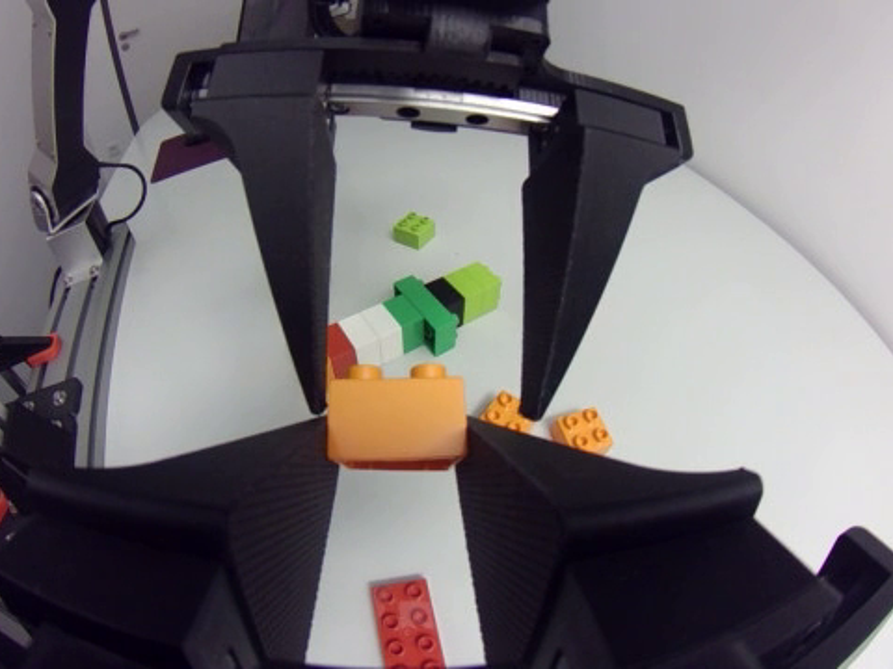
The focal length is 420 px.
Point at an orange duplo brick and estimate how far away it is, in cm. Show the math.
Location: (395, 417)
Edge pixels: (328, 417), (466, 417)
Size in pixels = 466 - 328 = 138 px
True size ≈ 3.3 cm
Depth = focal length * true size / size in pixels = 420 * 3.3 / 138 = 10.0 cm
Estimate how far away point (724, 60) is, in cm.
43.2
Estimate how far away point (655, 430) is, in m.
0.267
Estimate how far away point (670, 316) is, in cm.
34.6
